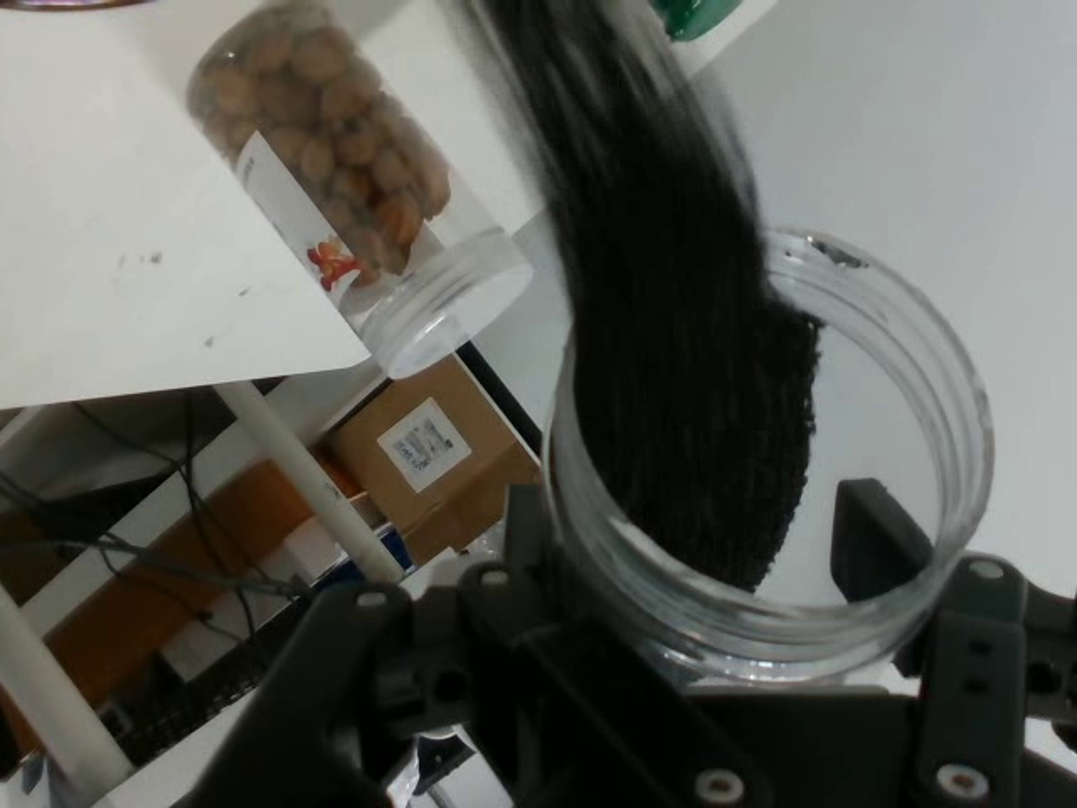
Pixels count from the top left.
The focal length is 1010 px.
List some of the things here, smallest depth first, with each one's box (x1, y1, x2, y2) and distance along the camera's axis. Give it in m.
plastic jar of nuts: [187, 0, 532, 379]; 0.337 m
brown cardboard box: [330, 357, 538, 562]; 1.373 m

